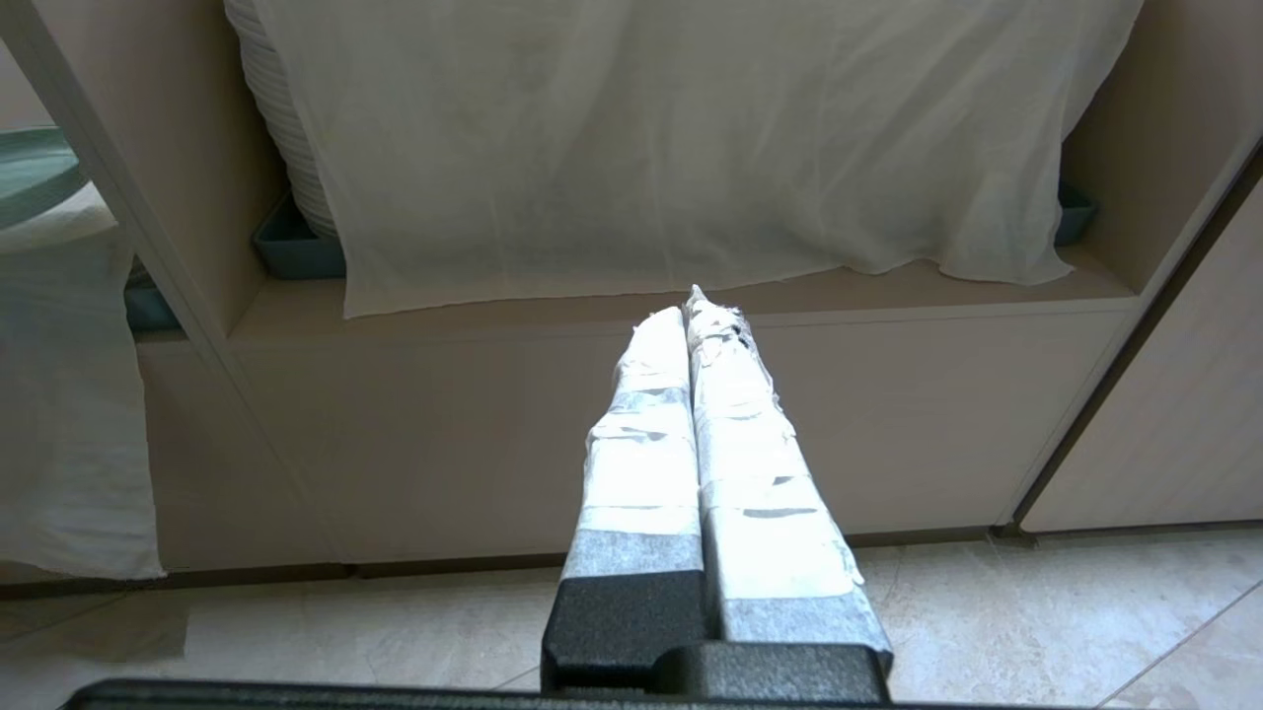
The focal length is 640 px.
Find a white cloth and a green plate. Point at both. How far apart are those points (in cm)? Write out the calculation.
White cloth: pixel (576, 146), depth ~ 54.8 cm
Green plate: pixel (41, 178), depth ~ 58.7 cm
Difference across the image ~ 50.4 cm
Depth difference = 58.7 - 54.8 = 3.9 cm
Distance = sqrt(difference across the image**2 + depth difference**2) = sqrt(50.4**2 + 3.9**2) = 50.6 cm
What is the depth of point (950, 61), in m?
0.52
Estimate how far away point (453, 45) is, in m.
0.49
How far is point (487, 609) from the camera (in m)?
0.78
